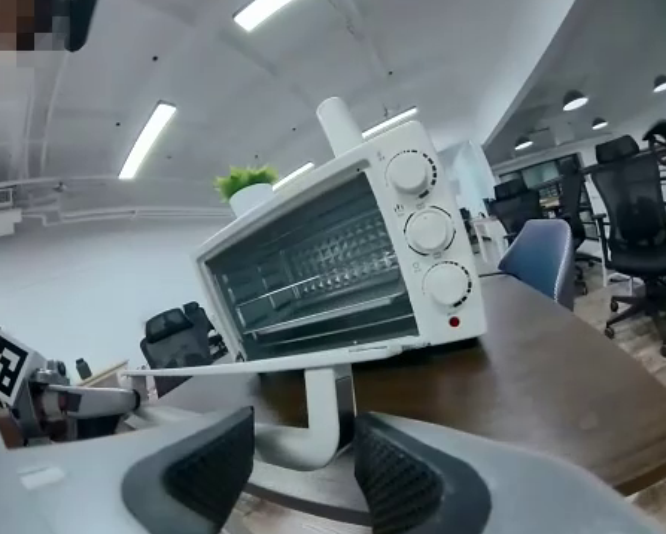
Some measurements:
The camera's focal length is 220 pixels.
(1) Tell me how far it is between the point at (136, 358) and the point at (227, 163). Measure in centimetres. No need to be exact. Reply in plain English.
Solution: Taking depth into account, the point at (136, 358) and the point at (227, 163) are 410 centimetres apart.
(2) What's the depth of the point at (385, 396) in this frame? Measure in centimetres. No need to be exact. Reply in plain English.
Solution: The point at (385, 396) is at a depth of 21 centimetres.
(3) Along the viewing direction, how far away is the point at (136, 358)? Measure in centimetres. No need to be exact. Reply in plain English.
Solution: The point at (136, 358) is at a depth of 243 centimetres.
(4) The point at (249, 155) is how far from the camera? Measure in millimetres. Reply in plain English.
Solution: Looking through the camera, the point at (249, 155) is about 4429 millimetres away.
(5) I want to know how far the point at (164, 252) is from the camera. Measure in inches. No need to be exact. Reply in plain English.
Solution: In this image, the depth of the point at (164, 252) is roughly 137 inches.
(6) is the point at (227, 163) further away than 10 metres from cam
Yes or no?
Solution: no
